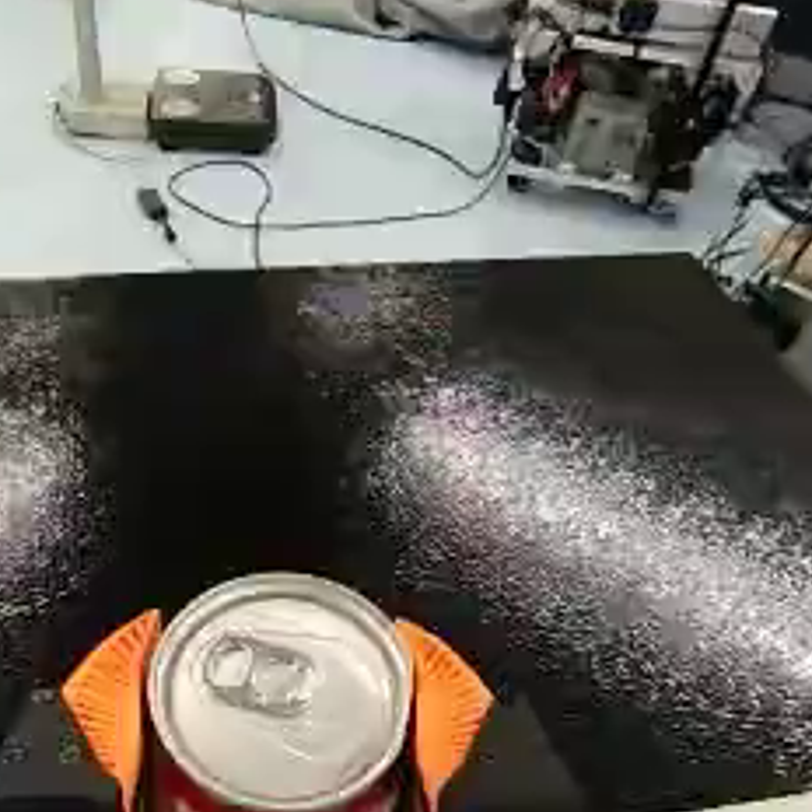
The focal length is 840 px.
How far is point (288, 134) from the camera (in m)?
2.360
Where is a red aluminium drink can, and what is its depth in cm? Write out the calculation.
Pixel: (281, 673)
Edges: (159, 768), (390, 768)
Size in the image = 390 − 159 = 231 px
Real size ≈ 4.1 cm
Distance = focal length × real size ÷ size in the image = 840 × 4.1 ÷ 231 = 14.9 cm
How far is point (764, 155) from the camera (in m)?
2.508
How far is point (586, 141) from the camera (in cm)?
205.9
